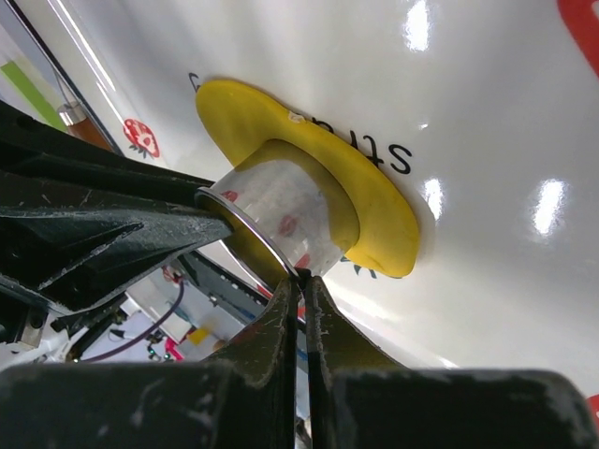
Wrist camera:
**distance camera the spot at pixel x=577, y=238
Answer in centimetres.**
9.7

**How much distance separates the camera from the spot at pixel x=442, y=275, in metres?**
0.148

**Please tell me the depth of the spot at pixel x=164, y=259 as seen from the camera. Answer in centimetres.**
17.1

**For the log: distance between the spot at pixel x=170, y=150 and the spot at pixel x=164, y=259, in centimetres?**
10.6

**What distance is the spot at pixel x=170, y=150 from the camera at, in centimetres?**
25.5

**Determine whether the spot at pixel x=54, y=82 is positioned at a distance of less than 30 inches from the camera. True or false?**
true

